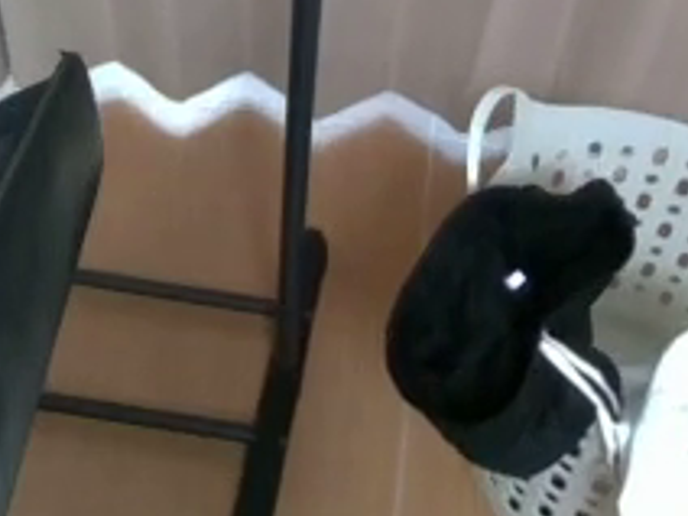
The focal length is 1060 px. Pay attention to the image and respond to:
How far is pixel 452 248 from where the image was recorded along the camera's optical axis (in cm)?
87.8

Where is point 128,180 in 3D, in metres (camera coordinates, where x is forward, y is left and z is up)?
(1.391, 0.277, 0.103)

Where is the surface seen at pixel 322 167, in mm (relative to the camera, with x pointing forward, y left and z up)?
(1442, 25, 125)

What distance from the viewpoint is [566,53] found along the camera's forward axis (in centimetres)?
137.3

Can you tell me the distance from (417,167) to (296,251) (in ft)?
1.570

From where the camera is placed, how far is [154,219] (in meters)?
1.359

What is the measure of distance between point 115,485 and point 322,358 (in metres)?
0.270

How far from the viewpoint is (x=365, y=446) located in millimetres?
1190

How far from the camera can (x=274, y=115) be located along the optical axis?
1.487 m

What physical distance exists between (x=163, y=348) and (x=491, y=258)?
48.9 cm

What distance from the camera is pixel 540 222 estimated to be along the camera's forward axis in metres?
0.900

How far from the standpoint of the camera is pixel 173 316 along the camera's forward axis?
1273 mm

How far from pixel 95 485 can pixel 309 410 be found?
24.0cm

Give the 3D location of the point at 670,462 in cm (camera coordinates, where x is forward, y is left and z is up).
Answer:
(80.6, -24.9, -15.4)

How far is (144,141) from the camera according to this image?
1443 millimetres

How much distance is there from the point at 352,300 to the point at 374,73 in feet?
1.083

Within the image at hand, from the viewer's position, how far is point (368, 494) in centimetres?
115.4

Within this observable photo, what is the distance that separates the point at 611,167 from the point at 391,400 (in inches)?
14.40
